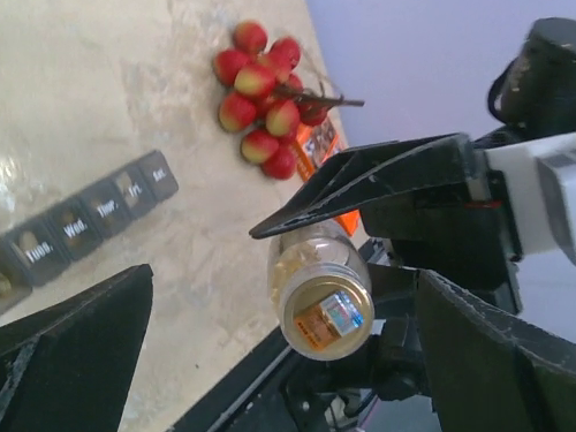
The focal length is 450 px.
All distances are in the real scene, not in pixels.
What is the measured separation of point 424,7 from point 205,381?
1.927ft

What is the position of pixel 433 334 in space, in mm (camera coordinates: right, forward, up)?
(41, 124, -33)

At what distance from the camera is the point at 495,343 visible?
8.5 cm

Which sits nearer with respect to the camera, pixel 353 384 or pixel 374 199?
pixel 374 199

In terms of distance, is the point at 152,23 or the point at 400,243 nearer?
the point at 400,243

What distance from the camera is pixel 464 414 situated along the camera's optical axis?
101 mm

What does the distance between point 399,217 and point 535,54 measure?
4.65 inches

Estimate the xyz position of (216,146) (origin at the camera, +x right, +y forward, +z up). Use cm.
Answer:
(-7.4, 46.5, 7.1)

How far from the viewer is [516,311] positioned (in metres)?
0.223

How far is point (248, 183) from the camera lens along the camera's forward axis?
0.498m

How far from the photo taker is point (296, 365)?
0.503m

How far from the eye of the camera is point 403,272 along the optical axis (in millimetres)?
265

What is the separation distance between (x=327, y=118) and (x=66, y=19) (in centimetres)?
35.8

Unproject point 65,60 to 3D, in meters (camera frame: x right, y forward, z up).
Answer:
(-0.170, 0.344, 0.119)

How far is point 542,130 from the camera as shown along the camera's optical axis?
0.835 feet

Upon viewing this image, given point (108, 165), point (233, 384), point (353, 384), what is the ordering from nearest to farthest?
point (108, 165) → point (233, 384) → point (353, 384)

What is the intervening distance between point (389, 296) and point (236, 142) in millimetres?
299

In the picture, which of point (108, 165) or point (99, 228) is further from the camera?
point (108, 165)

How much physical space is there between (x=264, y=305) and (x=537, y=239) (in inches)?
12.69

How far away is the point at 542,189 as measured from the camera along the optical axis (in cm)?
19.9

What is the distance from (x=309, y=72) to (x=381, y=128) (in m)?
0.165

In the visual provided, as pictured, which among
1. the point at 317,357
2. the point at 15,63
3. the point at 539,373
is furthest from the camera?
the point at 15,63

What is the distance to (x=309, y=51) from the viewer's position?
0.665 m
